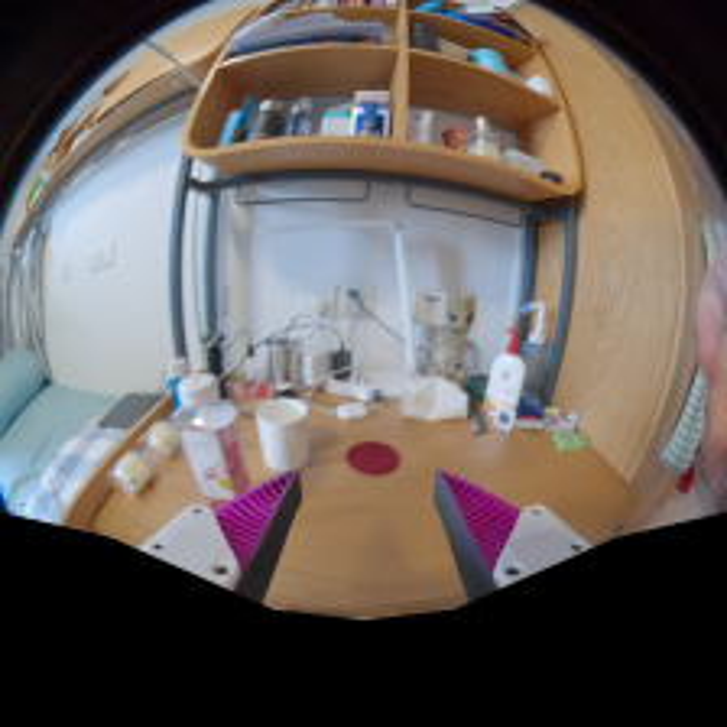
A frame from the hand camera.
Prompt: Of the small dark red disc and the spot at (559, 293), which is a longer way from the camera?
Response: the spot at (559, 293)

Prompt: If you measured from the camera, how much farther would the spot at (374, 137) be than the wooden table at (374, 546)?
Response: approximately 9.8 cm

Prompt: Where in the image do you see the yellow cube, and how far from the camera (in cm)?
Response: not visible

